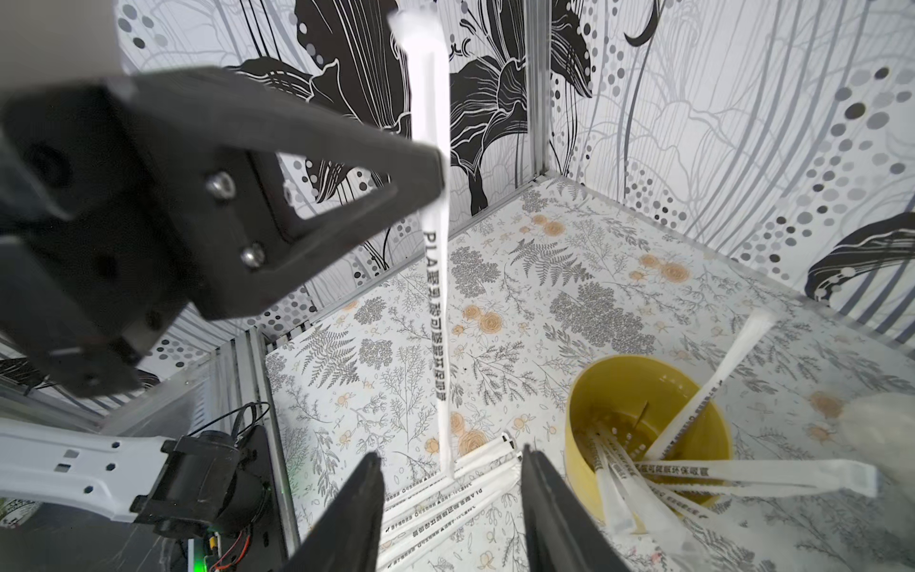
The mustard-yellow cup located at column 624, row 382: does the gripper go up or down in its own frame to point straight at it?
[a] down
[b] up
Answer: a
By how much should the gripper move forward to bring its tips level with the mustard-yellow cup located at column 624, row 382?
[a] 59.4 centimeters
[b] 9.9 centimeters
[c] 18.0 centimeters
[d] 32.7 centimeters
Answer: c
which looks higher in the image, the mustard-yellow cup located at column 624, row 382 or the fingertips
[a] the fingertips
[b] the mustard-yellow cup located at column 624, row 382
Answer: b
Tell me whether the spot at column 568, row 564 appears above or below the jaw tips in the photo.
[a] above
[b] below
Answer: b
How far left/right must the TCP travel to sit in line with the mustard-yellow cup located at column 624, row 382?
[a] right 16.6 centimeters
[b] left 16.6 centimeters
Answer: a
